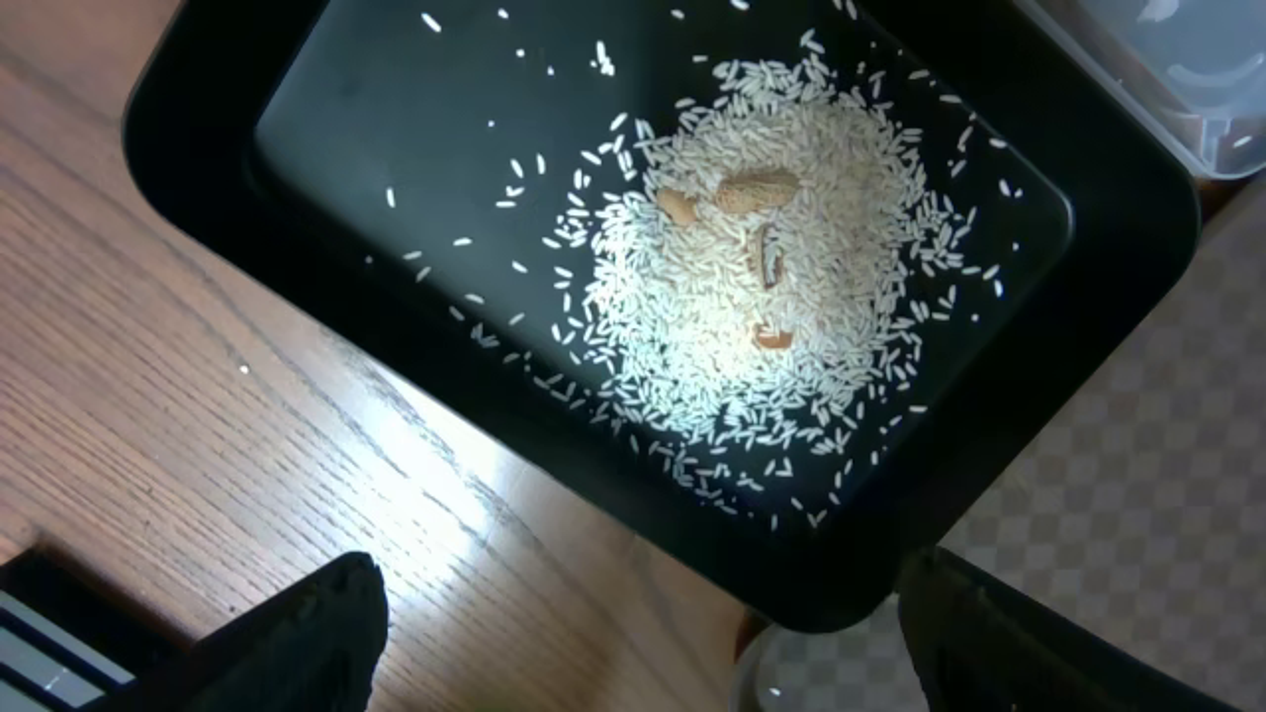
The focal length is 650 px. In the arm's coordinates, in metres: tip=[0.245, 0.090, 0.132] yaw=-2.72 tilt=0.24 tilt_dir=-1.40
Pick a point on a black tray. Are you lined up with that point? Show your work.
Black tray: pixel (266, 178)
Where the gripper would land: (612, 364)
Error right in the picture: about -0.117 m
Error up in the picture: about 0.064 m
Picture right, in the arm's axes = (cos(yaw), sin(yaw)) = (cos(-2.72), sin(-2.72)) = (-0.912, -0.409)
Picture up, in the arm's axes = (-sin(yaw), cos(yaw)) = (0.409, -0.912)
Move = error right * picture right + error up * picture up = -0.117 * (-0.912, -0.409) + 0.064 * (0.409, -0.912) = (0.133, -0.011) m
New position = tip + move = (0.245, 0.090) + (0.133, -0.011) = (0.378, 0.079) m
Distance to move = sqrt(0.133^2 + (-0.011)^2) = 0.133 m
Lined up (within 0.02 m)? 0.133 >= 0.02, so no
